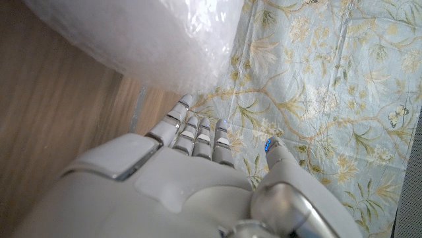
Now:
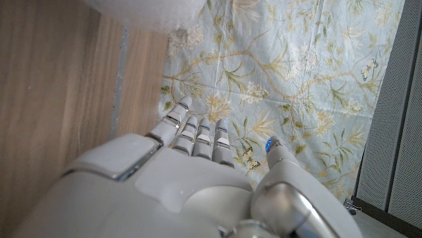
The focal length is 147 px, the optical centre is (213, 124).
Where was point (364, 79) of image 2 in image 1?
[393, 125]
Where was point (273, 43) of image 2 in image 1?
[290, 83]
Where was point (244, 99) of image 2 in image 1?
[257, 136]
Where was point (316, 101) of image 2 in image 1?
[337, 145]
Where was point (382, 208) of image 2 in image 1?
out of view
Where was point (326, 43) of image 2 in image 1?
[347, 86]
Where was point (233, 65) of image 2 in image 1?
[248, 102]
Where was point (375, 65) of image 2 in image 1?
[405, 112]
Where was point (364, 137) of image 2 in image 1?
[397, 191]
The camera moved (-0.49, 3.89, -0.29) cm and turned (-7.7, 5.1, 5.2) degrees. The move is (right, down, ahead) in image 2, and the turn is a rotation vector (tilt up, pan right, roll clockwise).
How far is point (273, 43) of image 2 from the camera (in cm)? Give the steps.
Same point in image 1: (290, 83)
Lens distortion: small, but non-square pixels can throw off triangulation
Depth by eye ≈ 49.3 cm
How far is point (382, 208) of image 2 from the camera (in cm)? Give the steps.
Same point in image 1: out of view, so can't triangulate
Depth by eye ≈ 101.0 cm
